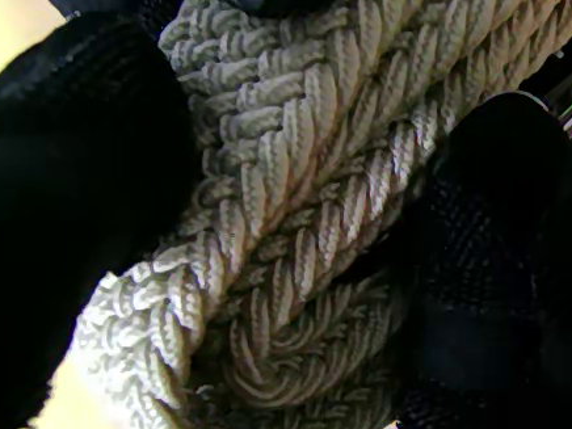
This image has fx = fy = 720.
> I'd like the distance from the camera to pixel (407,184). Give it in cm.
9.6 cm.
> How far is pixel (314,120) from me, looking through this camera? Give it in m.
0.093 m.
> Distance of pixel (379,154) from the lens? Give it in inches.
3.8 in.
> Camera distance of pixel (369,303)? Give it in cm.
11.0 cm.
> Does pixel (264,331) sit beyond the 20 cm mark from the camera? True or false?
False.
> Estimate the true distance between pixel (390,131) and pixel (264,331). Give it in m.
0.032 m.
